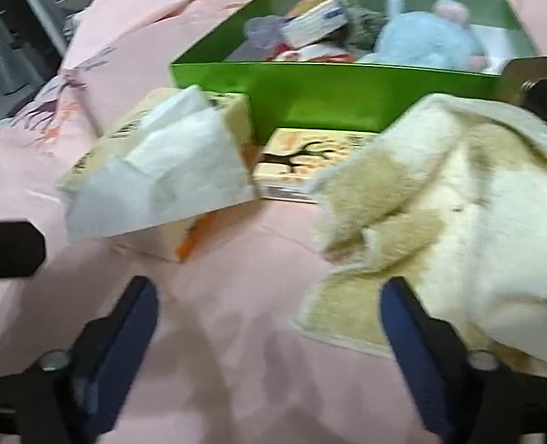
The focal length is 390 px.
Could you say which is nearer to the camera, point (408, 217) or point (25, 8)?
point (408, 217)

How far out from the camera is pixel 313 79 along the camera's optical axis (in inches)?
9.43

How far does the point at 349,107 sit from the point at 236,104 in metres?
0.076

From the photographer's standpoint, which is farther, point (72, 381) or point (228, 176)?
point (228, 176)

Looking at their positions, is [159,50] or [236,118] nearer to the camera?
[236,118]

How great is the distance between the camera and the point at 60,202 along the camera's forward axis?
0.952 ft

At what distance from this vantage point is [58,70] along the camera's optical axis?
4.004ft

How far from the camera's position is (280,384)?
16.6cm

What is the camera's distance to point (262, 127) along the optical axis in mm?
285

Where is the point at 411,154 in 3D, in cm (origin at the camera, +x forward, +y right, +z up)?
(19.6, 7.3, 3.5)

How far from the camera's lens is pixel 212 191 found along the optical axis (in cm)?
21.9

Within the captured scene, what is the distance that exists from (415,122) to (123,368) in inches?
7.14

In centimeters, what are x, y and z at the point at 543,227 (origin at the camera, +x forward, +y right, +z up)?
(11.4, 9.5, -0.4)

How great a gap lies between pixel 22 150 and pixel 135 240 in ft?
0.824

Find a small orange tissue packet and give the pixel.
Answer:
(316, 162)

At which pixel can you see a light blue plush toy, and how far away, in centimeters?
(424,38), 23.5 centimeters

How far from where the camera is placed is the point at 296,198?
0.247m

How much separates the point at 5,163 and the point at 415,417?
1.423ft

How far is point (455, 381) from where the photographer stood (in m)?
0.071

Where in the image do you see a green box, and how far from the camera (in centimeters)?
[335, 92], 24.1 centimeters

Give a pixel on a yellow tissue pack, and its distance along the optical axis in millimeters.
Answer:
(107, 155), 225 millimeters
